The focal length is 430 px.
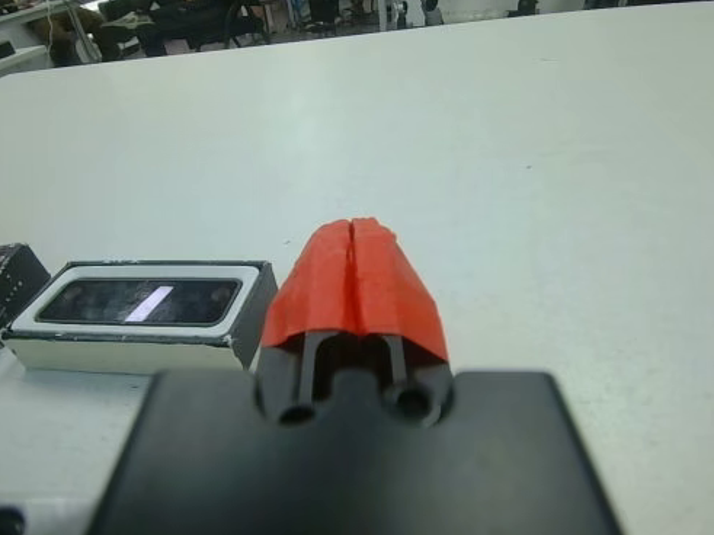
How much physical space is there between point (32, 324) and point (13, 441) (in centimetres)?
4.5

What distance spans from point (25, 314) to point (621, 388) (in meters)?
0.230

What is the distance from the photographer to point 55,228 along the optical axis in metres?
0.281

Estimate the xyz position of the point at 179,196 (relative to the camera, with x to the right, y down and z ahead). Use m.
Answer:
(-0.121, -0.048, 0.293)

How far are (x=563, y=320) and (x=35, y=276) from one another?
0.253 metres

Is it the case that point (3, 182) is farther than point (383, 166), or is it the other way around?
point (3, 182)

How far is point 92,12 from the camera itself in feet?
9.344

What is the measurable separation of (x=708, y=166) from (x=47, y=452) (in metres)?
0.334

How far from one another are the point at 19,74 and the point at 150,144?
62.7 cm

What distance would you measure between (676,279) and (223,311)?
0.591 feet

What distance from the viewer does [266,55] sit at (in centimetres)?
59.5

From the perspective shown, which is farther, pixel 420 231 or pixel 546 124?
pixel 546 124

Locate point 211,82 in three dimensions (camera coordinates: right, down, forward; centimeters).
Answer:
(-17.6, -22.4, 52.3)

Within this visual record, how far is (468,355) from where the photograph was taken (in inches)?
6.27

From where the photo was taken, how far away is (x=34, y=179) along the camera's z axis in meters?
0.354

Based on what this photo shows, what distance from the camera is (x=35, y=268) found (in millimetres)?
223

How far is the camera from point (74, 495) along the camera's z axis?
0.137 m

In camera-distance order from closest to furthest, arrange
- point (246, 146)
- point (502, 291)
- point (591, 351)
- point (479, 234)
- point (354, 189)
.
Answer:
point (591, 351) < point (502, 291) < point (479, 234) < point (354, 189) < point (246, 146)

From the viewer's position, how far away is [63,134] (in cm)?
44.3

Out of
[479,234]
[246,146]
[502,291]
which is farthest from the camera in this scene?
[246,146]

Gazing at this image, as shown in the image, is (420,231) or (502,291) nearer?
(502,291)

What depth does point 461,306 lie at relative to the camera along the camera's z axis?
0.588ft

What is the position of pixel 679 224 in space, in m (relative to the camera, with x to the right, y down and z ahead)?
(0.148, -0.020, 0.202)
